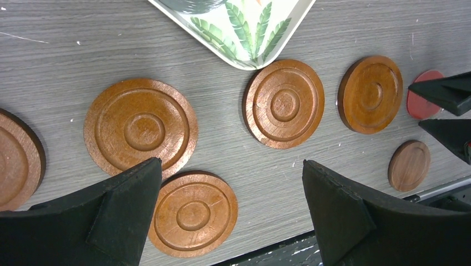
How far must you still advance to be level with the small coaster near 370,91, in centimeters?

17.8 centimeters

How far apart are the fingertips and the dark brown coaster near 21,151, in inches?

7.9 inches

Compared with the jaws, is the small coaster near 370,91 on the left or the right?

right

